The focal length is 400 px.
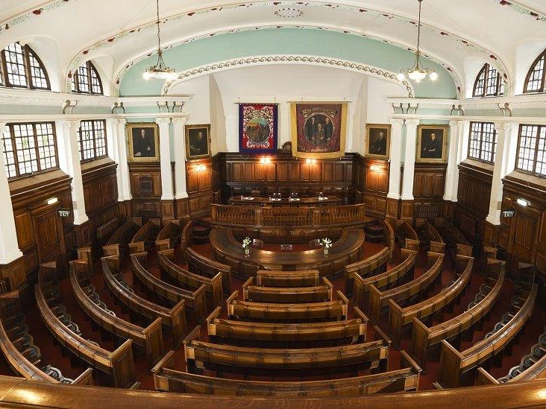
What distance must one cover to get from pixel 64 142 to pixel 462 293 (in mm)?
13078

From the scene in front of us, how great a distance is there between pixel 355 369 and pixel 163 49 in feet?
43.2

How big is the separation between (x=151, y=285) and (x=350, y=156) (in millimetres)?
12846

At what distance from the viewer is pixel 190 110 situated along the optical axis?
17667 mm

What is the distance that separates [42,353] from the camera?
8.58 m

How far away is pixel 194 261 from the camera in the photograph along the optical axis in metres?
12.0

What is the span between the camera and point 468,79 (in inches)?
592

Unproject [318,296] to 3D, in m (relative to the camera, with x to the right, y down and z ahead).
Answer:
(1.07, 2.15, 9.25)

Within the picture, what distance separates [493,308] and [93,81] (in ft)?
51.1

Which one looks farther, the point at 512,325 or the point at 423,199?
the point at 423,199

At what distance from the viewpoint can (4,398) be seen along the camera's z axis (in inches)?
45.4

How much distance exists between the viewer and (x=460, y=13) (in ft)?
34.9

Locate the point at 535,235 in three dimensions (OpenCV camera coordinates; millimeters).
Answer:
(7880, 919, 11450)

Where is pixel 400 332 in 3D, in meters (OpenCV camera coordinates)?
(2.70, 2.70, 8.18)

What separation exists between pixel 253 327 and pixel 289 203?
33.9 feet

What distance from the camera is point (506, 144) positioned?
41.8 feet

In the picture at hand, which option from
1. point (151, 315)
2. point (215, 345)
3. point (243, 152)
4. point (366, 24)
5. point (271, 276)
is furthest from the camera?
point (243, 152)

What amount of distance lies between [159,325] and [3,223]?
5.58m

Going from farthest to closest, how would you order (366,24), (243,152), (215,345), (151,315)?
(243,152) → (366,24) → (151,315) → (215,345)

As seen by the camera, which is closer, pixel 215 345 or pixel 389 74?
pixel 215 345

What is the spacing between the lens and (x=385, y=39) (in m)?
14.1

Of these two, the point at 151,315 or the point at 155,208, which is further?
the point at 155,208

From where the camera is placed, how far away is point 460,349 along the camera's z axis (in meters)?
8.54
